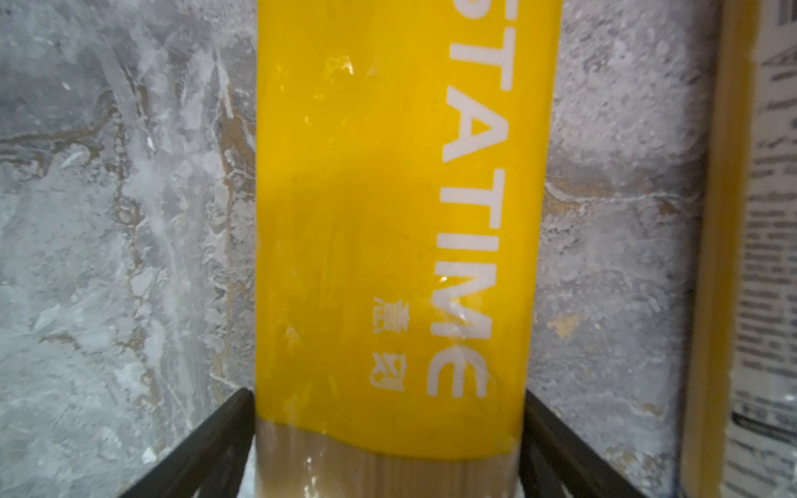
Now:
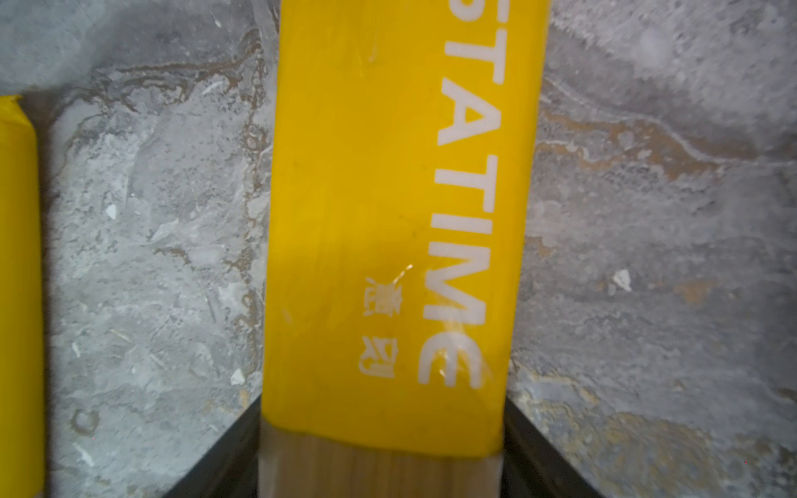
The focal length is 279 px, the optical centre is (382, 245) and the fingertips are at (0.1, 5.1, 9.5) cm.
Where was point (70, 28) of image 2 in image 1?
out of view
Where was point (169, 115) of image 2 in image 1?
[29, 193]
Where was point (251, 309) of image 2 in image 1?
[152, 388]
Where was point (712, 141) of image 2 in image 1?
[573, 181]
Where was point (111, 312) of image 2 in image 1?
[5, 407]
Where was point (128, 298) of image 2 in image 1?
[20, 391]
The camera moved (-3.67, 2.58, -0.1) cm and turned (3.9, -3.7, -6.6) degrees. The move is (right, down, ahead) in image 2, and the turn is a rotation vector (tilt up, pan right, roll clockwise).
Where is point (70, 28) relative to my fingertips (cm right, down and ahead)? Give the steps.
Same point in image 1: out of view, so can't triangulate
Depth ≈ 12.8 cm
Right of the camera ≈ -14.4 cm
Down from the camera ≈ -9.4 cm
Offset = (right, down, depth) - fingertips = (-14.4, -9.4, 12.8) - (0.1, 5.1, 9.5) = (-14.5, -14.5, 3.3) cm
Between the fingers? no
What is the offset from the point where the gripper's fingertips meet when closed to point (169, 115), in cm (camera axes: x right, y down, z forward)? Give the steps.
Same point in image 1: (29, 193)
Lens distortion: small
Without the rotation = (29, 193) rotated by (-3.9, 3.7, 6.6) degrees = (83, 180)
Shift in x = 83 - 169 = -86 px
Pixels from centre = 83 - 382 = -299 px
Depth = (focal length × move right - pixels from centre × move ahead) / shift = (279 × (-3.67) - (-299) × (-0.1)) / (-86) = (-1023.93 - 29.9) / (-86) = -1053.83 / (-86) = 12.3 cm
Right of the camera ≈ -9.4 cm
Down from the camera ≈ -5.3 cm
Offset = (right, down, depth) - fingertips = (-9.4, -5.3, 12.3) - (0.1, 5.1, 9.5) = (-9.5, -10.4, 2.8) cm
Between the fingers? no
